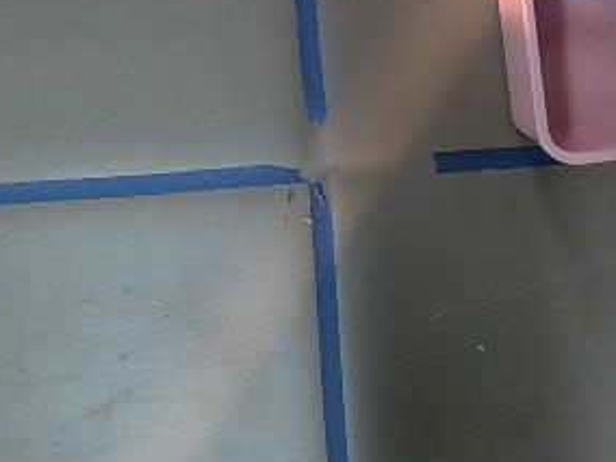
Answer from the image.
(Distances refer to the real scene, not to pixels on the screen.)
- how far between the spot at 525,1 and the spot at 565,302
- roughly 6.7 inches
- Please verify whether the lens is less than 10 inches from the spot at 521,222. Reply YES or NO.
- NO
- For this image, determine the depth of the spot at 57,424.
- roughly 19.6 inches
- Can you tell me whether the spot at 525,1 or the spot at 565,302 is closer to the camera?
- the spot at 525,1
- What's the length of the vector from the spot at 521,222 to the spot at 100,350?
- roughly 8.4 inches
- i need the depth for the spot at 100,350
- roughly 19.5 inches
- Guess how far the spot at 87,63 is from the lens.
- roughly 18.9 inches
